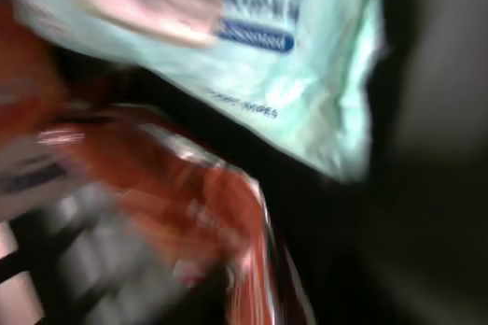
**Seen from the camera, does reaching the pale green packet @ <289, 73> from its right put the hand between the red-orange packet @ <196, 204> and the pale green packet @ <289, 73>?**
No

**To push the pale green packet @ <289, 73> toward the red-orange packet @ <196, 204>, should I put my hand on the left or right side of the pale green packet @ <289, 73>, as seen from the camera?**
Right

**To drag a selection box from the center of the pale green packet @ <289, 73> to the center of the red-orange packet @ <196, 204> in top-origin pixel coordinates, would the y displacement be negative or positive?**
Positive

